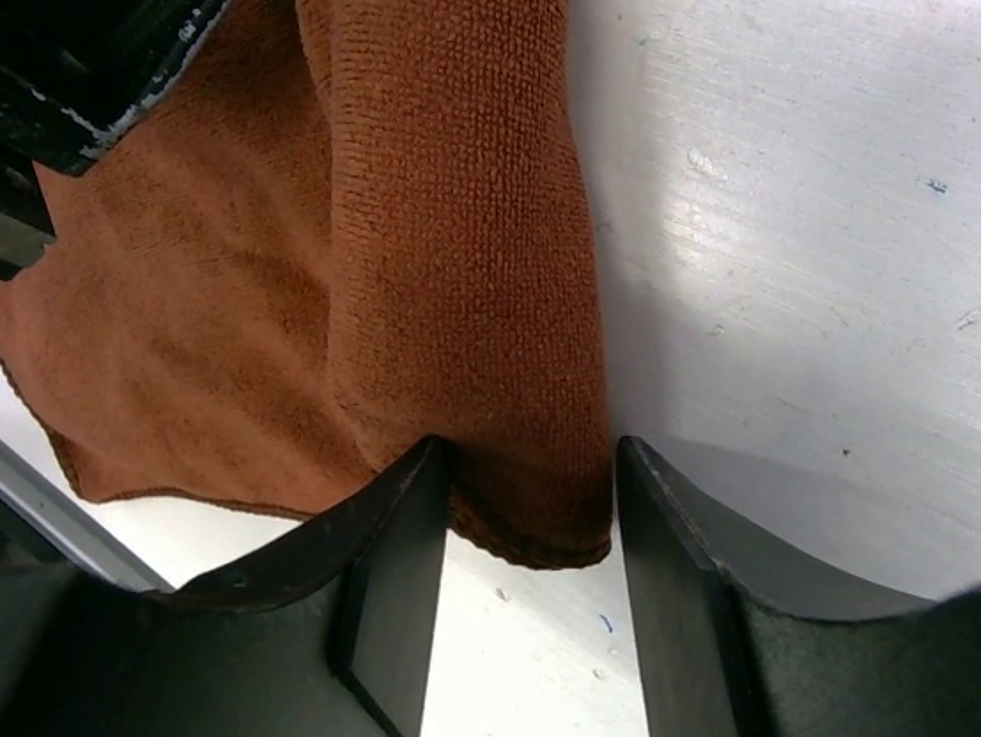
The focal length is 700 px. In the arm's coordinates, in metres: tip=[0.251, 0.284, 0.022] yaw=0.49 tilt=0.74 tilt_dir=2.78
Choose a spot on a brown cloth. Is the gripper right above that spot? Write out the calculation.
Brown cloth: pixel (270, 305)
Where the gripper would land: (531, 452)
Error right in the picture ~ -0.075 m
Error up in the picture ~ 0.024 m
Picture right, in the arm's axes = (cos(yaw), sin(yaw)) = (cos(0.49), sin(0.49)) = (0.882, 0.471)
Picture up, in the arm's axes = (-sin(yaw), cos(yaw)) = (-0.471, 0.882)
Move = error right * picture right + error up * picture up = -0.075 * (0.882, 0.471) + 0.024 * (-0.471, 0.882) = (-0.077, -0.014) m
New position = tip + move = (0.251, 0.284) + (-0.077, -0.014) = (0.174, 0.270) m
Distance to move = sqrt((-0.077)**2 + (-0.014)**2) = 0.078 m
Lined up (within 0.02 m)? 0.078 >= 0.02, so no
